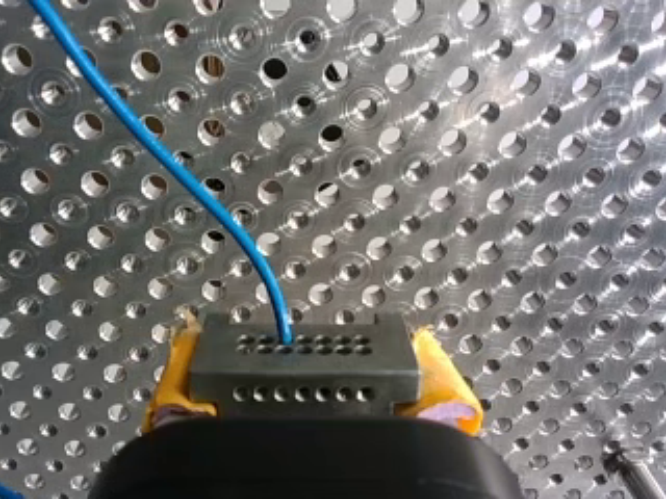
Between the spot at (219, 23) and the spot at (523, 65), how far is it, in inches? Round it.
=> 4 inches
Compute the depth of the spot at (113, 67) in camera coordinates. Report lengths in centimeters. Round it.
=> 20 centimeters
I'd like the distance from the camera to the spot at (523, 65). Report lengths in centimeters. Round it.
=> 20 centimeters
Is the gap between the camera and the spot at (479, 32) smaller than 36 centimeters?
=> yep
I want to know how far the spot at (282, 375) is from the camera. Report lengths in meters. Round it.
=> 0.11 meters
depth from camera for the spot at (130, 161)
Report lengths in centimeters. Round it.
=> 21 centimeters
